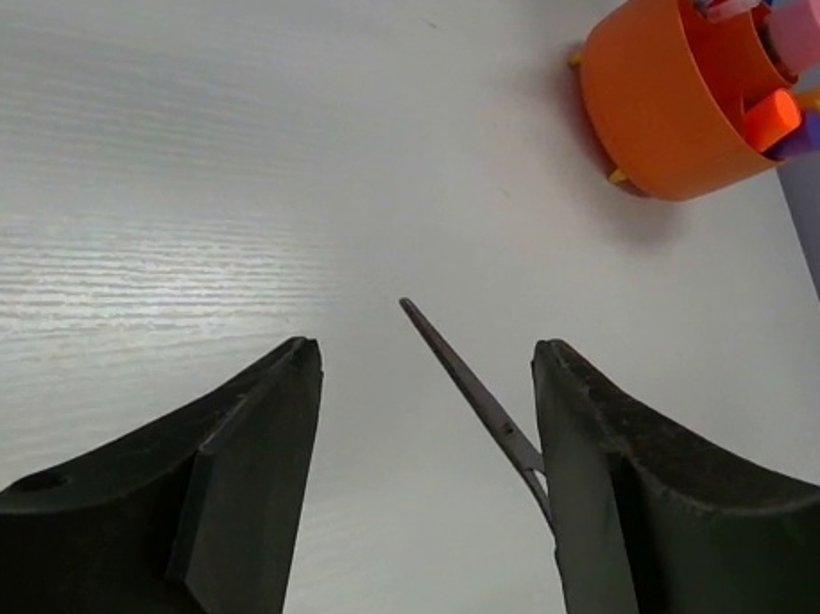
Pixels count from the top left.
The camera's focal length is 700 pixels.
<question>In which direction and by how much should the end effector translate sideways to align with the pink knob seen at (811, 31)?</question>
<answer>0.218 m right</answer>
<question>In which direction and by how much should the end effector translate sideways to align with the orange round cup seen at (659, 122)?</question>
<answer>0.137 m right</answer>
<question>How far must the jaws travel forward to reach the level of the pink knob seen at (811, 31)?</question>
<answer>approx. 0.286 m</answer>
